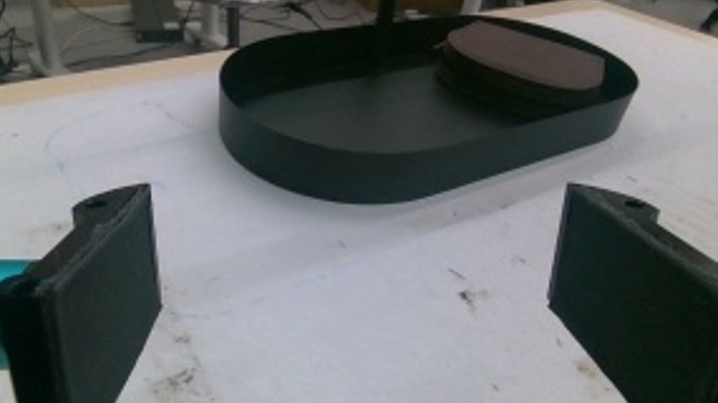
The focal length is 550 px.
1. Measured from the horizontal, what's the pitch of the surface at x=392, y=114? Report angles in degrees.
1
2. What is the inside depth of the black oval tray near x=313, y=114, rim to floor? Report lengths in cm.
3
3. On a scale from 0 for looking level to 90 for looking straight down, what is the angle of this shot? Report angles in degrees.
35
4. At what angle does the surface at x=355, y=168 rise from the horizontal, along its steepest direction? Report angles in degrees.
88
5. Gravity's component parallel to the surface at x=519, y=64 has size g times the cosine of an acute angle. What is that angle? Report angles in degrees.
87
